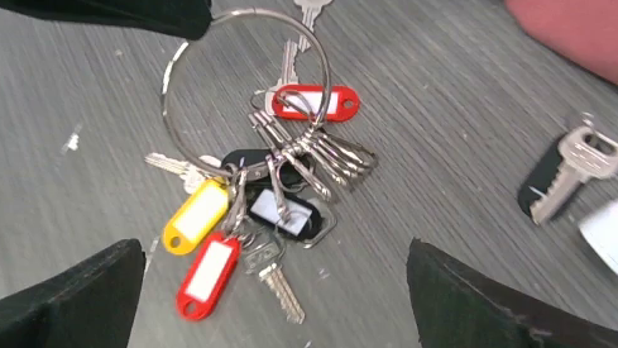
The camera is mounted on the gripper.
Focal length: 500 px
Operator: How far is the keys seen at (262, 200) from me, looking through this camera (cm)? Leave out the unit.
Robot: 26.0
